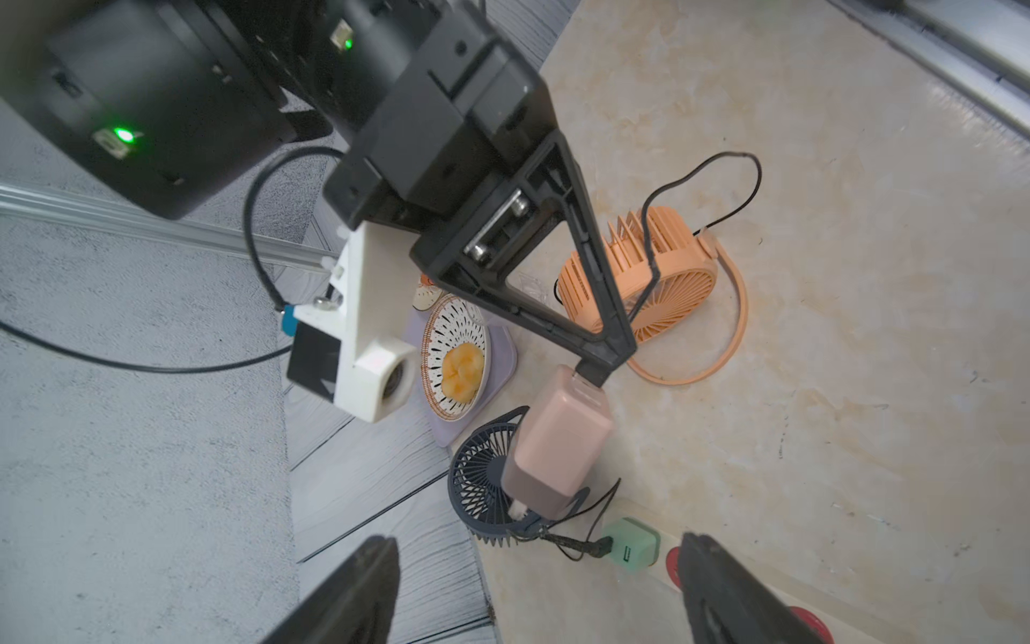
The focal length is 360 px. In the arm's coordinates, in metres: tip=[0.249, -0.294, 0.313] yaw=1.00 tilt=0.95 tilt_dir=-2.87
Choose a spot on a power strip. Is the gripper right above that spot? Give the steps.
Power strip: at (856, 622)
Spot straight below the gripper: (789, 430)
Gap right in the image ≈ 0.035 m
Gap up in the image ≈ -0.127 m
Image right, in the arm's axes = (cos(yaw), sin(yaw)) = (cos(1.00), sin(1.00)) = (0.540, 0.841)
Image up, in the arm's axes = (-sin(yaw), cos(yaw)) = (-0.841, 0.540)
Move = gap right × image right + gap up × image up = 0.035 × (0.540, 0.841) + (-0.127) × (-0.841, 0.540) = (0.126, -0.039) m
Goal = tip + move = (0.249, -0.294) + (0.126, -0.039) = (0.375, -0.333) m
Length of the move = √(0.126² + (-0.039)²) = 0.132 m
Lined up (within 0.02 m)? 0.132 ≥ 0.02, so no
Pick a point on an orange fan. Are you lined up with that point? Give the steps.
Orange fan: at (684, 253)
Spot straight below the gripper: (789, 430)
Gap right in the image ≈ -0.039 m
Gap up in the image ≈ 0.131 m
Image right, in the arm's axes = (cos(yaw), sin(yaw)) = (cos(1.00), sin(1.00)) = (0.540, 0.841)
Image up, in the arm's axes = (-sin(yaw), cos(yaw)) = (-0.841, 0.540)
Move = gap right × image right + gap up × image up = -0.039 × (0.540, 0.841) + 0.131 × (-0.841, 0.540) = (-0.131, 0.038) m
Goal = tip + move = (0.249, -0.294) + (-0.131, 0.038) = (0.118, -0.256) m
Length of the move = √((-0.131)² + 0.038²) = 0.136 m
Lined up (within 0.02 m)? 0.136 ≥ 0.02, so no
